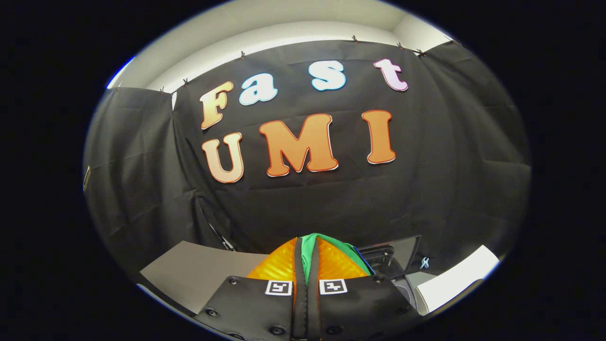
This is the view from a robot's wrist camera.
Tell me: the point at (x=180, y=171) or the point at (x=415, y=158), which is nearer the camera? -> the point at (x=415, y=158)
How far does the camera sit from the point at (x=351, y=193)? -> 76.6 cm
In this picture, how far from the camera is the point at (x=340, y=93)? -> 69.1 cm
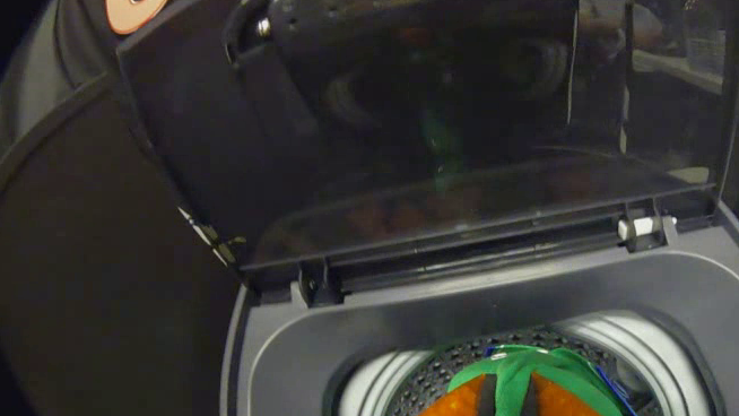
Tell me: the point at (x=270, y=265) or the point at (x=585, y=88), which is nearer the camera? -> the point at (x=585, y=88)
How far does the camera sit from the point at (x=264, y=242)? -> 27.7 cm
In this picture, how far from the camera is the point at (x=420, y=144)? -> 20.7 cm
